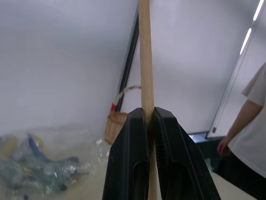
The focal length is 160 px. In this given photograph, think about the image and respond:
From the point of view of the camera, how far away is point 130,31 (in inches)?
33.23

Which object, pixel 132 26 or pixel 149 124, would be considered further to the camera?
pixel 132 26

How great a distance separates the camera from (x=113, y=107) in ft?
2.248

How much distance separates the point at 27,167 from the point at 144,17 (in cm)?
41.3

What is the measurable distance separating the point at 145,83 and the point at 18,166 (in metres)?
0.401

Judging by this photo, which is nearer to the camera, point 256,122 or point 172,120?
point 172,120

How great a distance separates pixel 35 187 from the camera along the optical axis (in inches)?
13.88

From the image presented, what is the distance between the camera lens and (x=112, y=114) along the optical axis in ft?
2.277

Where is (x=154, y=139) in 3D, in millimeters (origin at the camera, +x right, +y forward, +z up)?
(12, 92, -22)

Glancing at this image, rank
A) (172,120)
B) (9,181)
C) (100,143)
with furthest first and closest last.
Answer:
(100,143)
(9,181)
(172,120)

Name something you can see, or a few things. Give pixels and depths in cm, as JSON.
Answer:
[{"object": "person", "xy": [248, 125], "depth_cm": 88.8}]

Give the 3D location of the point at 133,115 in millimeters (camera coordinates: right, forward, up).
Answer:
(0, 81, -7)

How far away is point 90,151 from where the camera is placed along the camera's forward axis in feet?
1.543

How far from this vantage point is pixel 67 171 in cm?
40.3

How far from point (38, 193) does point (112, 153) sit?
0.394 m

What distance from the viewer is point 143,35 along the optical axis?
0.097 meters

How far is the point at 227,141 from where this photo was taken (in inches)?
37.72

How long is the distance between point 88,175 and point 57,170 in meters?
0.115
